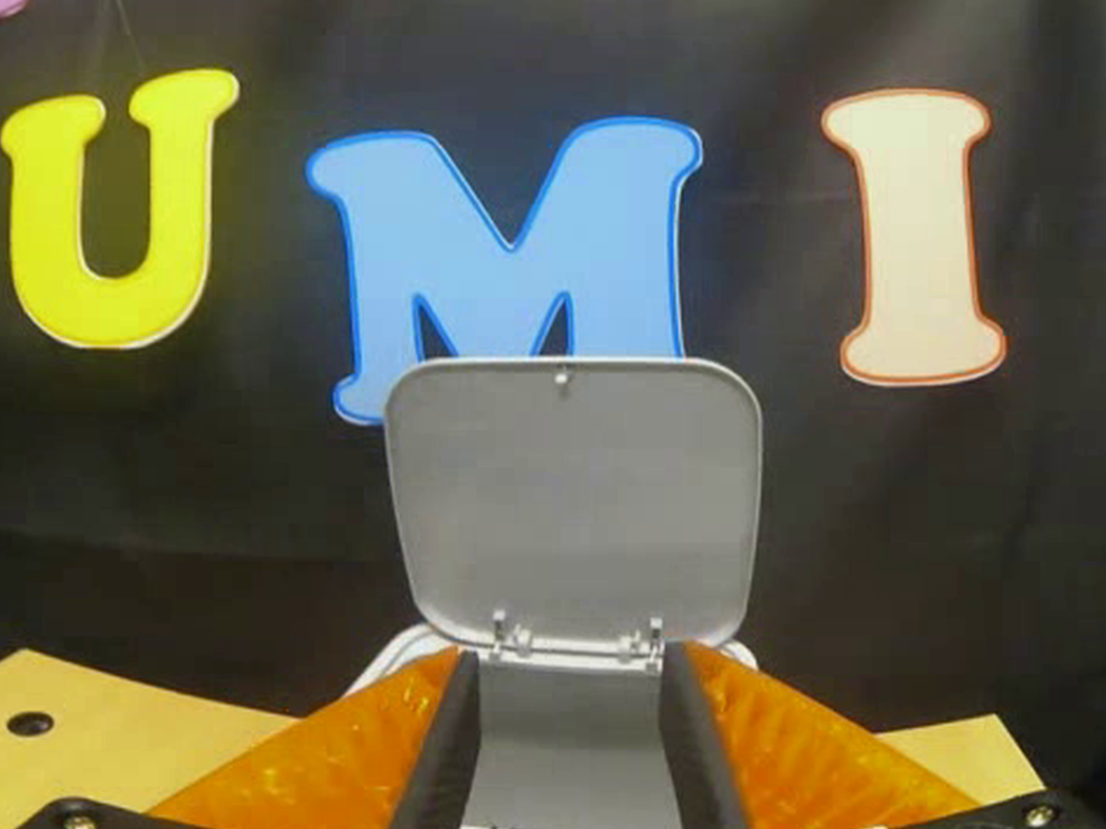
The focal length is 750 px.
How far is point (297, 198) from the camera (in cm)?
63.2
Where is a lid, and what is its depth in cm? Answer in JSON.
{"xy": [574, 461], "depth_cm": 38.0}
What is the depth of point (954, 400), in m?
0.627
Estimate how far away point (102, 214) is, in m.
0.636
